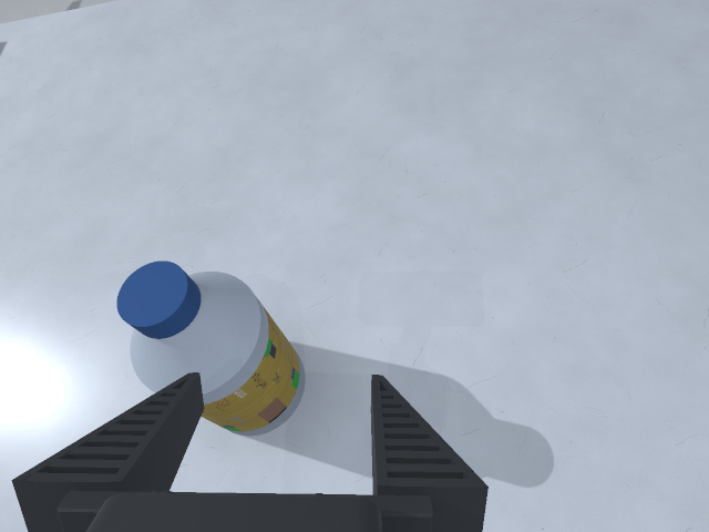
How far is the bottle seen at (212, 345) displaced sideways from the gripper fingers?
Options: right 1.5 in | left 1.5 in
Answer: left 1.5 in
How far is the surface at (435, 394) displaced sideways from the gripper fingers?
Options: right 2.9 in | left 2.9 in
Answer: right 2.9 in
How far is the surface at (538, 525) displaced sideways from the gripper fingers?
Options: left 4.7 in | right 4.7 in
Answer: right 4.7 in
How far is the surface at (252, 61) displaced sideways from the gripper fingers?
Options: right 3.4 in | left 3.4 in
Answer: left 3.4 in
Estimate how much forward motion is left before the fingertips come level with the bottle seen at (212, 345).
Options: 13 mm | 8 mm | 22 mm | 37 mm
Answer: 37 mm
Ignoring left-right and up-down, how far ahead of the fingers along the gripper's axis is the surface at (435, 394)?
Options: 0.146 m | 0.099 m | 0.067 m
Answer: 0.099 m
